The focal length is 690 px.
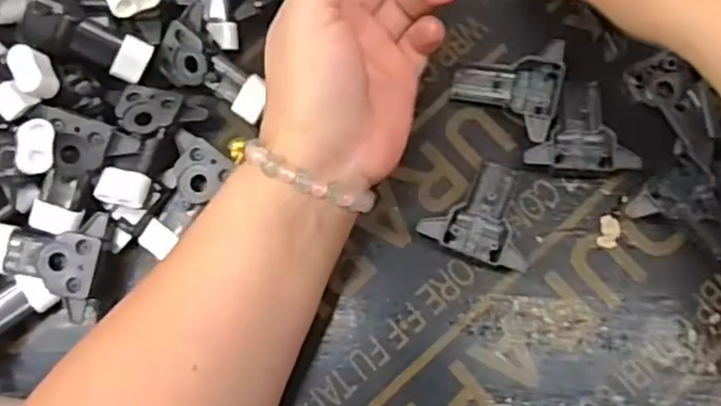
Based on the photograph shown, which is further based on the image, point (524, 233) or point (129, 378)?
point (524, 233)

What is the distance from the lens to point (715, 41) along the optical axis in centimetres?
29.1

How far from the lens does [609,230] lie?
1.239 feet

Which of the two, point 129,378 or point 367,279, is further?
point 367,279

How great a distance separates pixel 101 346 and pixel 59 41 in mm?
165

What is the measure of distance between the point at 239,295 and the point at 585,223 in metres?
0.194

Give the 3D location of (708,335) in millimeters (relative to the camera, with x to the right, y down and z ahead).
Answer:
(183, 70, 365)

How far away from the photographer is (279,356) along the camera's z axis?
0.335 metres

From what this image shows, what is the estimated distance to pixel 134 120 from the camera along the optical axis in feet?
1.234

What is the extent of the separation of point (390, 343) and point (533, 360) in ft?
0.249

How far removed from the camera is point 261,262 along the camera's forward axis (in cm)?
31.2

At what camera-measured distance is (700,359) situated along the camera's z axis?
1.191 ft

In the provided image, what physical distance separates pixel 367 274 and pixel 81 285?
15.2 cm

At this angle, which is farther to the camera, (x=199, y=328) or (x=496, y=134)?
(x=496, y=134)

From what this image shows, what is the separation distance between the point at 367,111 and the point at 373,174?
30 mm

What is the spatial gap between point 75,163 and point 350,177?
0.510ft

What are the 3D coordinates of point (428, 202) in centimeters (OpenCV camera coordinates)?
(3.8, 0.0, 38.8)

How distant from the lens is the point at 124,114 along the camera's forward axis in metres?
0.376

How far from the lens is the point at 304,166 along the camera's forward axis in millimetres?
302

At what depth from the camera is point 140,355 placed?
31.2cm

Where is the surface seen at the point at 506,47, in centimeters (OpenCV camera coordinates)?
(8.5, -9.0, 40.3)

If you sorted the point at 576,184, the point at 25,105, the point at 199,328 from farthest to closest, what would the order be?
1. the point at 576,184
2. the point at 25,105
3. the point at 199,328

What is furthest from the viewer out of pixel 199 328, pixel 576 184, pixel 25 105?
pixel 576 184
